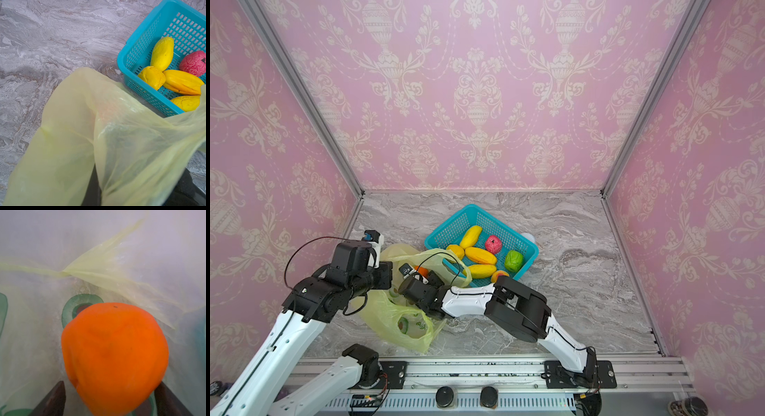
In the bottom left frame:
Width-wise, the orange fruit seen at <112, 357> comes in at 6.8 cm.
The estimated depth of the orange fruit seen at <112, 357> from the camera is 7.4 cm.
